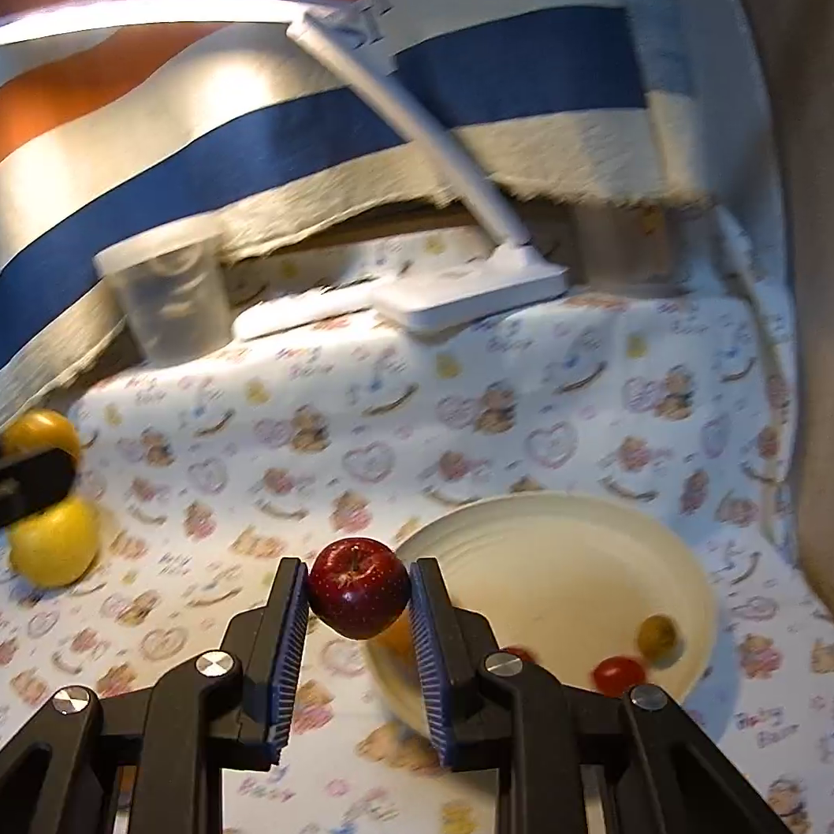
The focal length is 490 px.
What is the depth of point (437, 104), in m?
0.245
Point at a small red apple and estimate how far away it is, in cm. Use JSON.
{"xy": [359, 598], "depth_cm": 11.0}
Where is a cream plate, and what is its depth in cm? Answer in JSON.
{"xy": [564, 547], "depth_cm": 28.6}
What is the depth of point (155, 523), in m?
0.405
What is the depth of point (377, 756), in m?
0.198
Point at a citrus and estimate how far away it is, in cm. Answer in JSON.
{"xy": [38, 433], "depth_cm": 13.0}
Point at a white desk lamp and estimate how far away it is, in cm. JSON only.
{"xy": [477, 295], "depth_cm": 28.5}
